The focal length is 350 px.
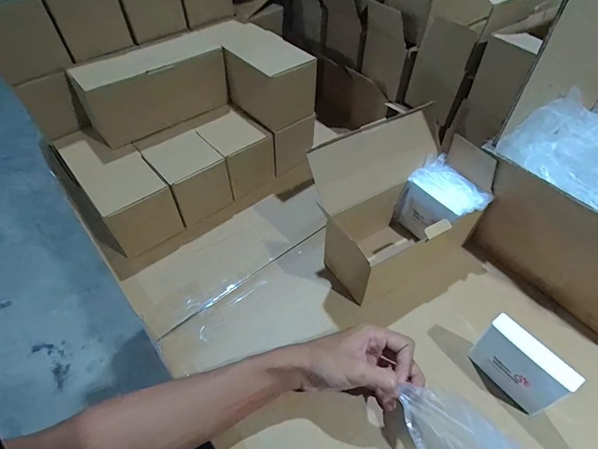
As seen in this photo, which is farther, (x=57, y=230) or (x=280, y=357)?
(x=57, y=230)

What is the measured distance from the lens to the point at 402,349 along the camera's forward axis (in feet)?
1.220

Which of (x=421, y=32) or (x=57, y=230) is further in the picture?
(x=57, y=230)

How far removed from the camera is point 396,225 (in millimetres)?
564

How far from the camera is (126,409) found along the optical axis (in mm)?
335

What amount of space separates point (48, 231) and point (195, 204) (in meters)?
1.230

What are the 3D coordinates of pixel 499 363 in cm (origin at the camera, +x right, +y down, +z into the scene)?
(21.9, 15.1, 38.7)

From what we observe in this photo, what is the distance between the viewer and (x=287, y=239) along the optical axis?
55.3 cm

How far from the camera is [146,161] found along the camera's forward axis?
52.3 centimetres

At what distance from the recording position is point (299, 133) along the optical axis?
2.025 ft

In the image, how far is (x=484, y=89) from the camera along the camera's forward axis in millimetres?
526

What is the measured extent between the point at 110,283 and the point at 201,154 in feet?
3.126

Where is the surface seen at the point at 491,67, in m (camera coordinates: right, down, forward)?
(0.271, -0.221, 0.498)

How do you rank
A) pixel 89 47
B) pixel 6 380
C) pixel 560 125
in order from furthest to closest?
pixel 6 380 → pixel 89 47 → pixel 560 125

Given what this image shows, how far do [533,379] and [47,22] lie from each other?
75.8cm

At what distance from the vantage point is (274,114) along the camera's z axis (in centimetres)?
57.2

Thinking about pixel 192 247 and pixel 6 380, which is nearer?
pixel 192 247

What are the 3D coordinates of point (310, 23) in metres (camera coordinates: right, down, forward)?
(0.024, -0.439, 0.776)

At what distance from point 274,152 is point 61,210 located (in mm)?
1278

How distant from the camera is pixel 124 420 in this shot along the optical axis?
1.088 feet

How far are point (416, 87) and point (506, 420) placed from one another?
0.483 meters

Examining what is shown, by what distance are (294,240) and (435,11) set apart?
1.349 feet

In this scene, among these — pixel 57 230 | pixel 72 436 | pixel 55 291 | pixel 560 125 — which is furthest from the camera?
pixel 57 230
